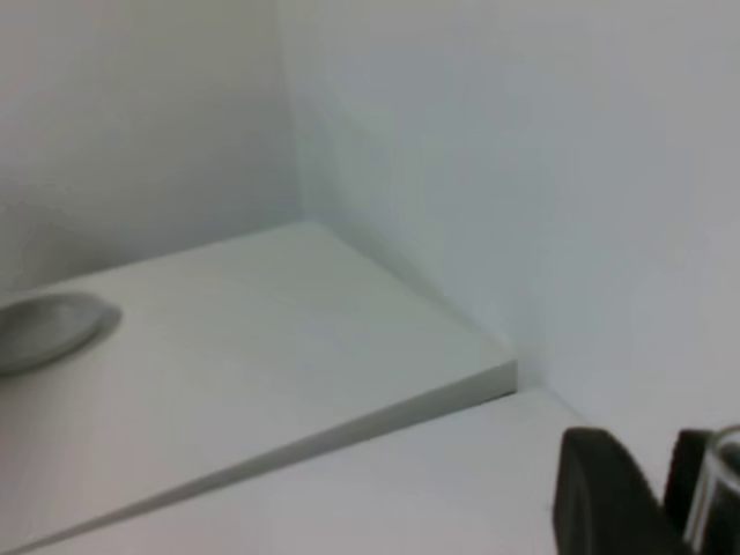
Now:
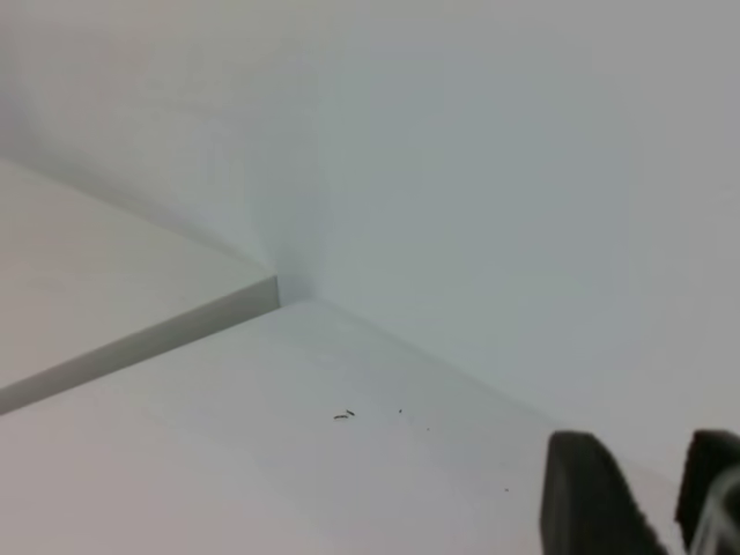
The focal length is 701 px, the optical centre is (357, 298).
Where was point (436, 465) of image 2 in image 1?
out of view
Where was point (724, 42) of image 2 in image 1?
out of view
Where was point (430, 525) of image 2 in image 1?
out of view
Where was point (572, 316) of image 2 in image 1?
out of view
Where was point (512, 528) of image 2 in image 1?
out of view
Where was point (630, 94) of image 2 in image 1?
out of view
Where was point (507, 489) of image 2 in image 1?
out of view
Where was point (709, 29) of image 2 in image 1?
out of view
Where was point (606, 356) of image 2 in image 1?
out of view
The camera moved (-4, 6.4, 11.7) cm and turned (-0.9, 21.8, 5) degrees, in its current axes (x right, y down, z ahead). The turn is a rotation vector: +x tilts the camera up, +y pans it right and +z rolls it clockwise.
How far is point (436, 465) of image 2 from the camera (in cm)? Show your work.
Match in image 1: out of view, so can't triangulate
Depth by eye ≈ 38.3 cm
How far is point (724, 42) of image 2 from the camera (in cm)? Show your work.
Match in image 1: out of view, so can't triangulate
Depth by eye ≈ 27.7 cm
